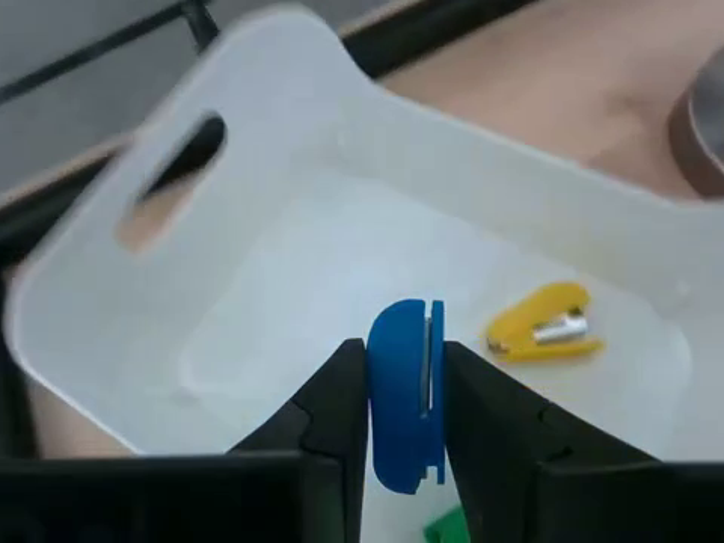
The distance from the camera to the yellow stapler at [542, 326] exceeds that to the blue stapler at [404, 395] by 8.4 centimetres.
The depth of the white bin at [257, 315] is 20.6 centimetres.
The 3D distance between the blue stapler at [404, 395] and the white bin at [257, 315] comes to 12.3 centimetres.
Comparing how far the spot at pixel [595, 326] and the spot at pixel [284, 506] are from the camera, the farther is the spot at pixel [595, 326].
The spot at pixel [712, 439] sits 15.2 centimetres from the camera.
